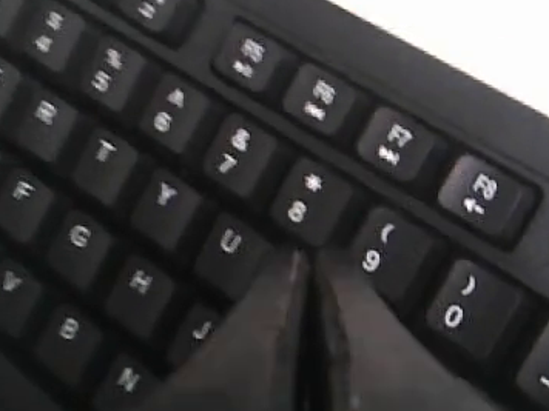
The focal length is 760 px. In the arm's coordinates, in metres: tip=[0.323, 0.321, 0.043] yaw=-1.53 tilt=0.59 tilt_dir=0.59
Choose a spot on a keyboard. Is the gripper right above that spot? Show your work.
Keyboard: pixel (76, 111)
Going straight down, the gripper lands at: (361, 322)
Offset right in the image ~ -0.070 m
Offset up in the image ~ 0.045 m
Image right, in the arm's axes = (cos(yaw), sin(yaw)) = (cos(-1.53), sin(-1.53)) = (0.041, -0.999)
Image up, in the arm's axes = (-sin(yaw), cos(yaw)) = (0.999, 0.041)
Move = offset right * image right + offset up * image up = -0.070 * (0.041, -0.999) + 0.045 * (0.999, 0.041) = (0.042, 0.072) m
New position = tip + move = (0.323, 0.321) + (0.042, 0.072) = (0.365, 0.393) m
Distance to move = sqrt(0.042**2 + 0.072**2) = 0.083 m
Lined up (within 0.02 m)? 0.083 >= 0.02, so no
